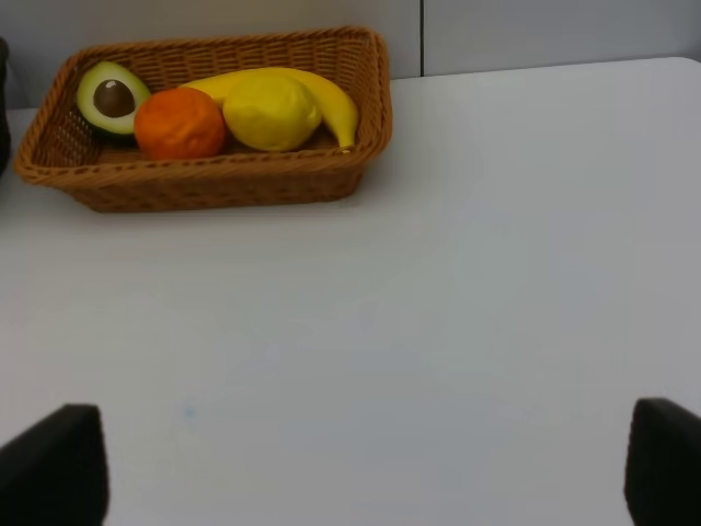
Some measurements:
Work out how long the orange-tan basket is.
29.6 centimetres.

